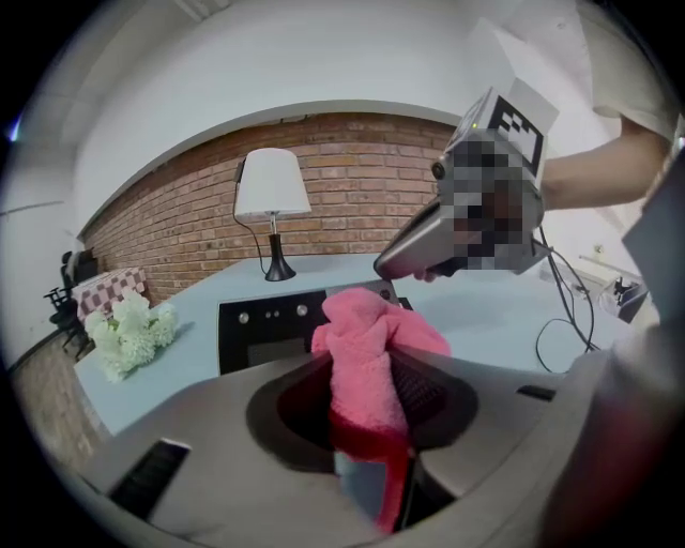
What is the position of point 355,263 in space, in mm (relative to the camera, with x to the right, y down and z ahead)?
(22, -24, 599)

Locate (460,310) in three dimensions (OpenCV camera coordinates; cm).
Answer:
(21.0, 7.8, 26.7)

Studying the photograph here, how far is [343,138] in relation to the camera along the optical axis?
611 mm

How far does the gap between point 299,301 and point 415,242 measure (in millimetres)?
99

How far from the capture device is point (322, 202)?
2.288 feet

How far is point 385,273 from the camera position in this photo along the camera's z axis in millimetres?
136

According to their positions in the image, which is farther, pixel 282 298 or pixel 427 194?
pixel 427 194

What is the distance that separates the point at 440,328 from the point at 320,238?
2.081 feet

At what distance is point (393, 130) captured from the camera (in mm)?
598

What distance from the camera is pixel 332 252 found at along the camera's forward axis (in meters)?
0.761

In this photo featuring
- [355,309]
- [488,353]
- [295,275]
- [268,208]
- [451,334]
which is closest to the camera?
[355,309]

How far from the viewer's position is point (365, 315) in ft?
0.351

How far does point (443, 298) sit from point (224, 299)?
51.1cm

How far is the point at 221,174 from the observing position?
630 millimetres

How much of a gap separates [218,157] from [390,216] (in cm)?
94.4

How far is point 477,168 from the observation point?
92 mm

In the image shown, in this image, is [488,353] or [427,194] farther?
[427,194]

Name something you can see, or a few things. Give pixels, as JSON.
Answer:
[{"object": "bunched cloth", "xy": [368, 349]}]
